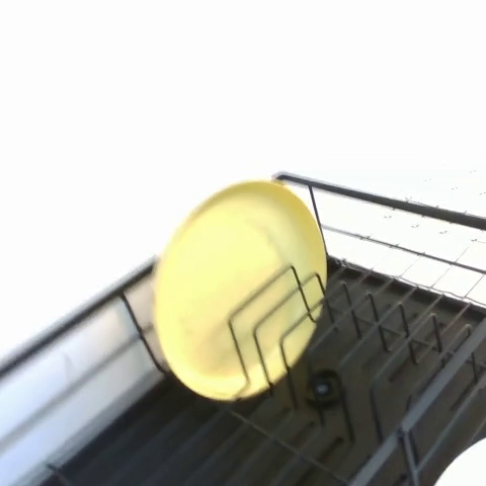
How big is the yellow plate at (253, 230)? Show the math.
Physical span ≈ 18.1 cm
Edge pixels: (239, 183), (239, 397)
Span in the image = 397 - 183 = 214 px
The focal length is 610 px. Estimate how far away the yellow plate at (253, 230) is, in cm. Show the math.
Depth = focal length × physical span / span in the image = 610 × 18.1 / 214 = 51.6 cm
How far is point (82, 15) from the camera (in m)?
0.457
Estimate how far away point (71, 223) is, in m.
0.491
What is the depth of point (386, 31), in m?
0.732
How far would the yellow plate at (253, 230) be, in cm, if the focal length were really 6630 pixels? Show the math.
Depth = focal length × physical span / span in the image = 6630 × 18.1 / 214 = 560.8 cm
